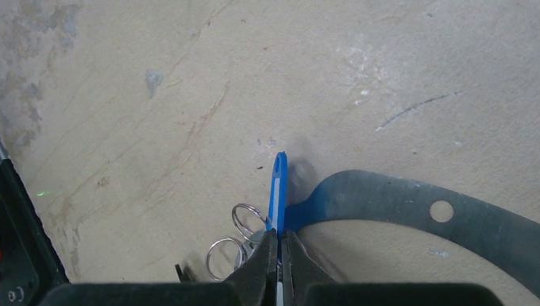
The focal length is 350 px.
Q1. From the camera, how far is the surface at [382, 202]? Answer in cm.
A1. 14.5 centimetres, roughly.

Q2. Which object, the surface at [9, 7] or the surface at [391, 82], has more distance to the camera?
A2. I'd go with the surface at [9, 7].

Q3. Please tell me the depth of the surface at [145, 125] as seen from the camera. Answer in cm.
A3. Approximately 22.8 centimetres.

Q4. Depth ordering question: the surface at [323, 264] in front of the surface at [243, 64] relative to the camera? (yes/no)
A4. Yes

